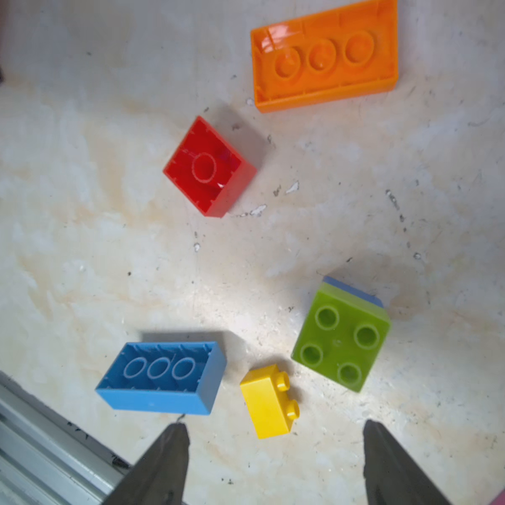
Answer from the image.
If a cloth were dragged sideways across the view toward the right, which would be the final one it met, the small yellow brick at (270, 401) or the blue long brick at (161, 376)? the small yellow brick
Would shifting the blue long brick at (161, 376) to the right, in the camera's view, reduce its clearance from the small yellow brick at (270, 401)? yes
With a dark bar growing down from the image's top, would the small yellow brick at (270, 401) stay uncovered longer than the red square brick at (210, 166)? yes
